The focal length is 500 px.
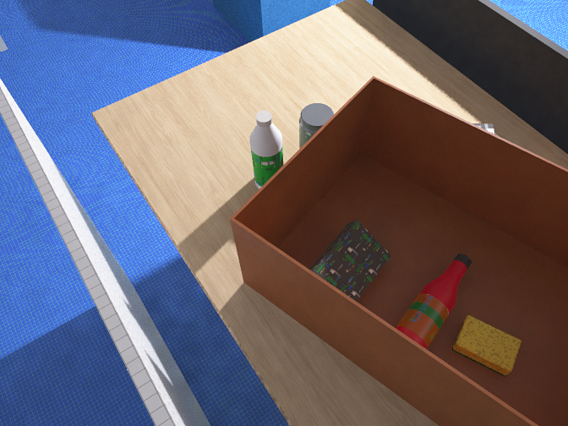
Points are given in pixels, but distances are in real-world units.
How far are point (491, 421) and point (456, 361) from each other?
7.74 inches

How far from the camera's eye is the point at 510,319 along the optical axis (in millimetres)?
895

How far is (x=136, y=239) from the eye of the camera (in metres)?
1.97

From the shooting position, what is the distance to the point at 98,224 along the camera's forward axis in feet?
6.59

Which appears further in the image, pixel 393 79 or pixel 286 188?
pixel 393 79

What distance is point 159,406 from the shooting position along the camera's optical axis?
0.59 meters

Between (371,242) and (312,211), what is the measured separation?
0.16 m

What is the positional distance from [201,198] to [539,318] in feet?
2.26

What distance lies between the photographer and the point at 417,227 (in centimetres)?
100.7

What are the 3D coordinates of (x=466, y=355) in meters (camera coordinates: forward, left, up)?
(0.853, -0.309, -0.241)

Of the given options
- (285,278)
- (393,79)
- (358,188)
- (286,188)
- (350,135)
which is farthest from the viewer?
(393,79)

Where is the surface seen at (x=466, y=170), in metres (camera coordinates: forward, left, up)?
(0.943, -0.343, 0.080)

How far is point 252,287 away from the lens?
0.94 m

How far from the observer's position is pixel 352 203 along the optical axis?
3.427ft

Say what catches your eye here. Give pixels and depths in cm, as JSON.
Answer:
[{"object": "sponge", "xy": [487, 346], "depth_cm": 83.7}, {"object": "bottle", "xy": [265, 148], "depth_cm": 95.6}, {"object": "box", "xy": [352, 260], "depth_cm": 90.5}]

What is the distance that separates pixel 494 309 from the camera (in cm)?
90.6

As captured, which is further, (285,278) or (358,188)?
(358,188)

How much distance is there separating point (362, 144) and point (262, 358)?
494mm
